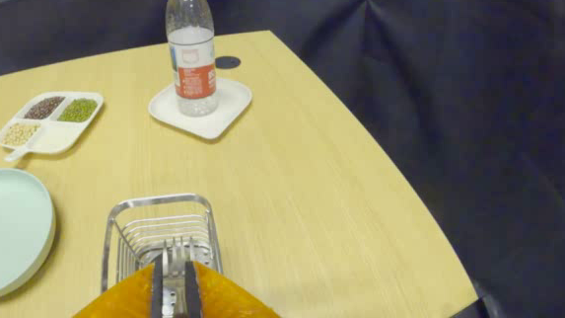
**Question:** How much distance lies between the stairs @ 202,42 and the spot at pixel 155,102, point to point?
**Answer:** Not in this picture.

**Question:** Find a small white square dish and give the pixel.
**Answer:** 225,116

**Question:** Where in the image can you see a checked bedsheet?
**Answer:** Not visible.

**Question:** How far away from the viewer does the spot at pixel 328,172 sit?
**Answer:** 381 millimeters.

